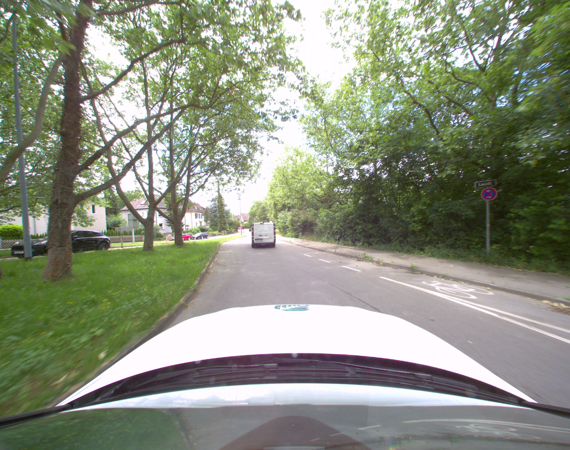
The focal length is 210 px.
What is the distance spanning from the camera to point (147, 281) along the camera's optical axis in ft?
16.1

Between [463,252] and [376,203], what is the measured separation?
732 cm

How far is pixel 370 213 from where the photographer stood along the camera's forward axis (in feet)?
43.0

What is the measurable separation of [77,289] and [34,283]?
2269mm

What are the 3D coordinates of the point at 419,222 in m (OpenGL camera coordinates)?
(6.18, 0.08, -10.09)

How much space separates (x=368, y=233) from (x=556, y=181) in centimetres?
799

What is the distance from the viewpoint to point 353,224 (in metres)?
14.3

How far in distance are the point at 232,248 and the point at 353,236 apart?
9.03 meters

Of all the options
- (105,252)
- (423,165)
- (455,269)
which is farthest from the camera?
(105,252)

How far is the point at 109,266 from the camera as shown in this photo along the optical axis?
7.85 meters

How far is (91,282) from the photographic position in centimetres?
527

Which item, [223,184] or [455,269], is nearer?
[455,269]

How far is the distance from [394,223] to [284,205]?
2667cm

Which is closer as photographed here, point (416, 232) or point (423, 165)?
point (423, 165)

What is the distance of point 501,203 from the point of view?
24.1ft

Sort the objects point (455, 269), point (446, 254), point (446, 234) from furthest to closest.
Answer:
point (446, 234), point (446, 254), point (455, 269)

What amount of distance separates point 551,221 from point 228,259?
10937 millimetres

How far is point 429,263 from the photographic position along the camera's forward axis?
731 centimetres

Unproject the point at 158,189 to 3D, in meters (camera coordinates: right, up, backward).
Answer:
(-10.75, 2.79, -17.57)

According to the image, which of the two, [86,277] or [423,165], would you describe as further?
[423,165]

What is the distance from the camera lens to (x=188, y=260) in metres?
8.37

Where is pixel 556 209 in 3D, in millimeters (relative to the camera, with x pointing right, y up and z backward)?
(7057, 371, -5619)

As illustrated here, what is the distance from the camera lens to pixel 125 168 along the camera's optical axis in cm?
721
